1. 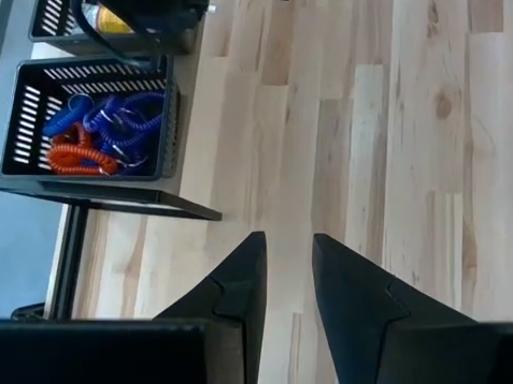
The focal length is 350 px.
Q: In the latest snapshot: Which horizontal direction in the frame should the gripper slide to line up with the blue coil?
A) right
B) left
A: B
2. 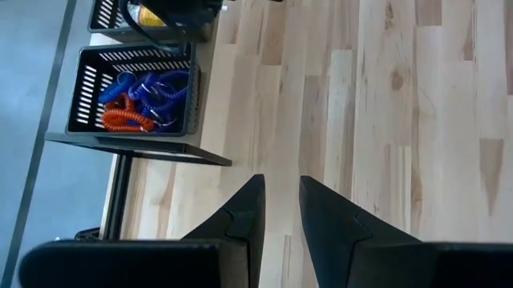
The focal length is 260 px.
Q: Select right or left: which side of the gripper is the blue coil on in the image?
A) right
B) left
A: B
